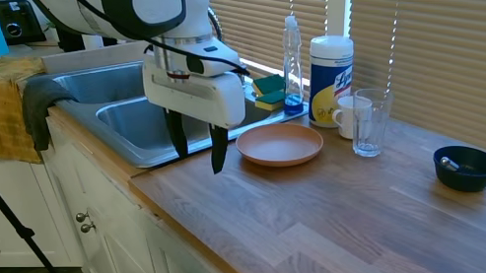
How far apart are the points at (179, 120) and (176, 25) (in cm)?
20.0
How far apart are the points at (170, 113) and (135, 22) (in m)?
0.22
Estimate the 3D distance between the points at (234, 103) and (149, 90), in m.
0.18
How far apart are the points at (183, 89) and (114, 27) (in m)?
0.16
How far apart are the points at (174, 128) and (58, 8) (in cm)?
23.8
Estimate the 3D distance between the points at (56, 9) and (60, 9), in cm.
0.8
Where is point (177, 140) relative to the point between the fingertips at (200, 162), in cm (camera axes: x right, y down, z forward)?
-3.8, -3.7, -0.6
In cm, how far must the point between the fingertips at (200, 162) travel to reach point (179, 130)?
6.4
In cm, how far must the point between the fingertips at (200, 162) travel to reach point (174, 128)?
7.1
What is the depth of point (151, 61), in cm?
61.1
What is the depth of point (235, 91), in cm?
55.6
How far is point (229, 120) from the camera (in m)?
0.56
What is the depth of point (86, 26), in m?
0.47
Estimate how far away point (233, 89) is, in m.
0.55
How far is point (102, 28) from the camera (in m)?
0.46
